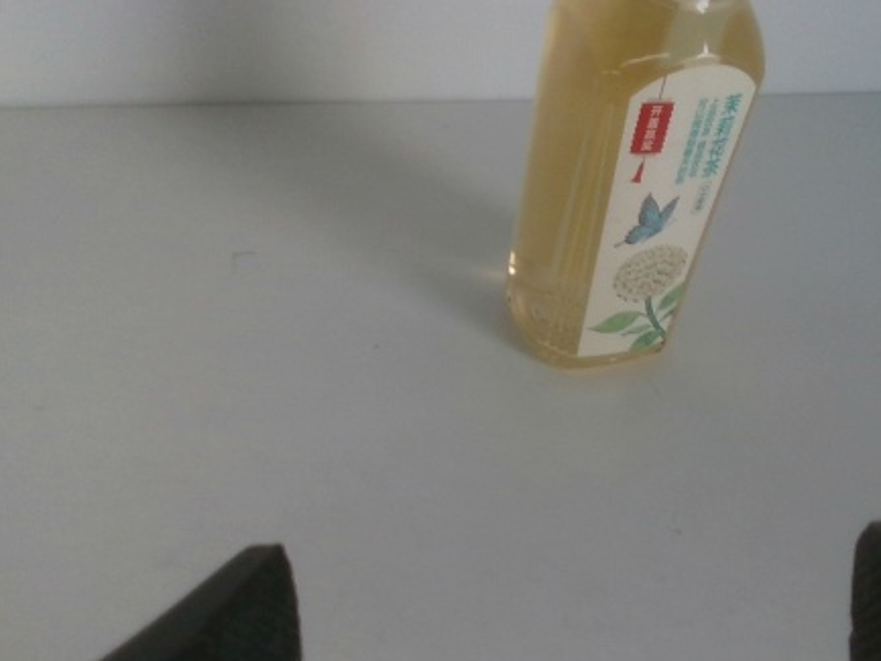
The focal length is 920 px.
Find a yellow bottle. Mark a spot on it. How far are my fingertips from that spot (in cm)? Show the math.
Where the fingertips would meet: pixel (581, 606), depth ~ 11.9 cm
Yellow bottle: pixel (654, 62), depth ~ 26.1 cm
Forward = object depth - fingertip depth = 26.1 - 11.9 = 14.2 cm
Right of the fingertips ~ 2.5 cm
Down from the fingertips ~ -11.7 cm
Distance = sqrt(forward**2 + right**2 + down**2) = sqrt(14.2**2 + 2.5**2 + (-11.7)**2) = 18.6 cm
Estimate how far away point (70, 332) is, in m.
0.331
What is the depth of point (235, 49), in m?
0.440
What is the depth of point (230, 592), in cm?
10.0
